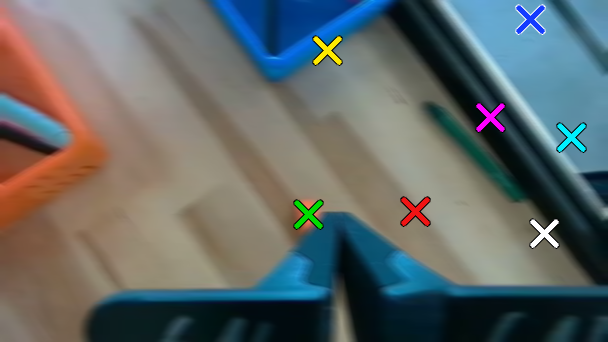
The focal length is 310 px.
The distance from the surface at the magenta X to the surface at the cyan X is 7.0 centimeters.
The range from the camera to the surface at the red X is 19.6 centimeters.
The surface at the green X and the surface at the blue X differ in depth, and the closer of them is the surface at the green X.
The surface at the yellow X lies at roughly 20.0 centimeters from the camera.
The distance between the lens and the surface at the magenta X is 20.1 centimeters.
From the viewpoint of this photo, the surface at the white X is 20.7 centimeters away.
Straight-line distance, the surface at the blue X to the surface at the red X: 17.0 centimeters.
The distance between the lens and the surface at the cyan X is 21.6 centimeters.
